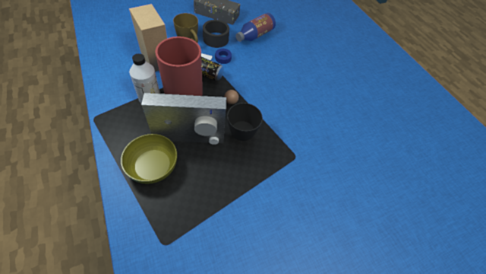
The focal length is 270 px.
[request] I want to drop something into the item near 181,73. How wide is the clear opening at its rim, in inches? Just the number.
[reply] 4.1
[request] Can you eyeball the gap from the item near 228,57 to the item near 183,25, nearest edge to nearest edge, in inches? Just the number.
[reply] 2.6
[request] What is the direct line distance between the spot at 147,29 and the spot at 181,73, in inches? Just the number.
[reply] 6.9
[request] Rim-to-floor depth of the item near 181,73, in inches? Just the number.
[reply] 6.1
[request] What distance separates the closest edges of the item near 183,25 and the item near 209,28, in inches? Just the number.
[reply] 0.6
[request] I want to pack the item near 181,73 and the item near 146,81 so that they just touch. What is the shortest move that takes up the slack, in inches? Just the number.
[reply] 0.5
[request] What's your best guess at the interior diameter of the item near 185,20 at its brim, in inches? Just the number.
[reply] 3.2
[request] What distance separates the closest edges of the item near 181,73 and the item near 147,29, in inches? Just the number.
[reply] 2.4
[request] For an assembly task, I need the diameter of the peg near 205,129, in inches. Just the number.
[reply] 2.1
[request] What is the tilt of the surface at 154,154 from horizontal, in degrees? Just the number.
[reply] 1
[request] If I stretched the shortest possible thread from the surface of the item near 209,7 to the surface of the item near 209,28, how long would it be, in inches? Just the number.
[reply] 2.4
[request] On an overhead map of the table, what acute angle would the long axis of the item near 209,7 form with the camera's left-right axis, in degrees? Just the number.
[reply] 20
